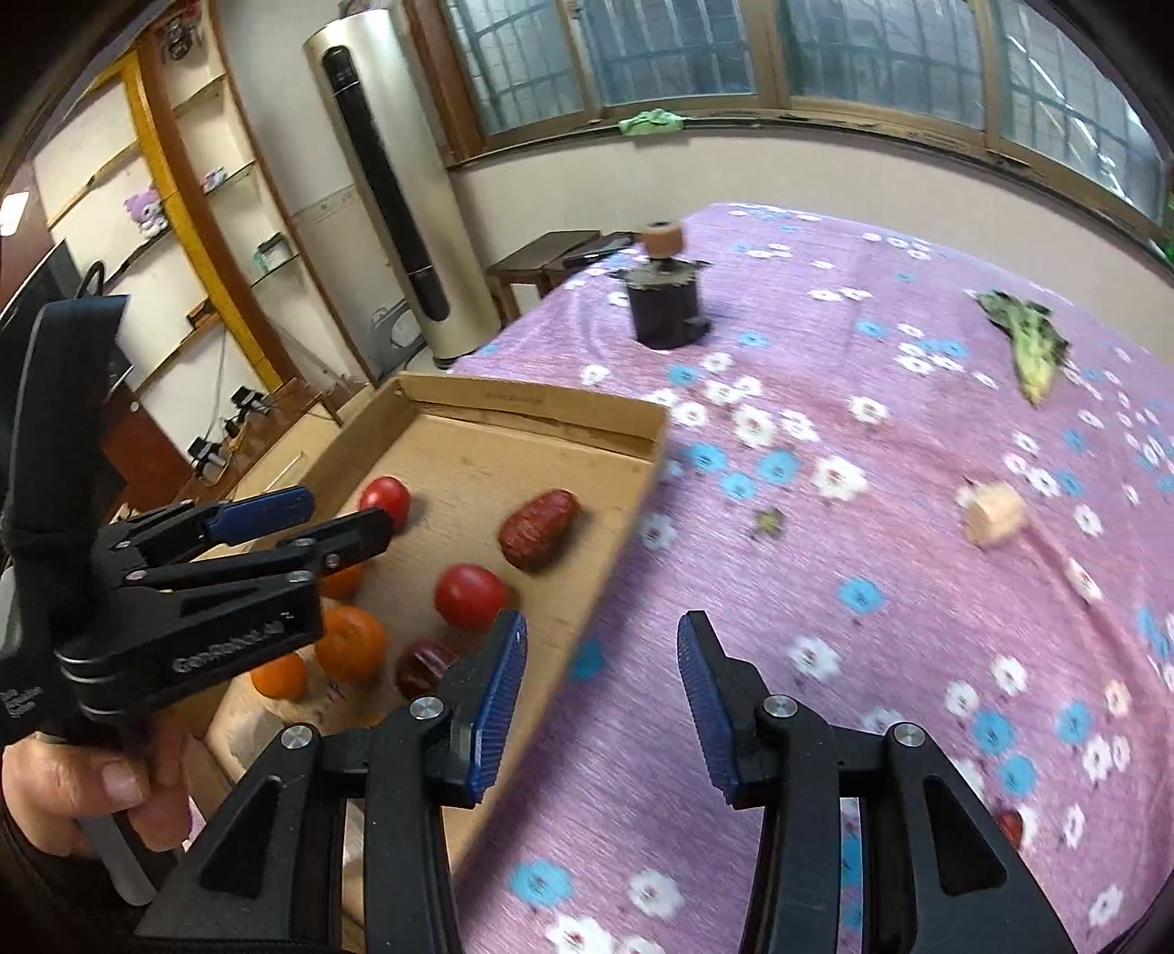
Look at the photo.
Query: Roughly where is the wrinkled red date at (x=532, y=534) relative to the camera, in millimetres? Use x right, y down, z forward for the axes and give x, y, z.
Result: (-30, 13, 205)
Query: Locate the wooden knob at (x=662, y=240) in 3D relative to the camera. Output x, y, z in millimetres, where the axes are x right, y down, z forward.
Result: (44, -185, 275)
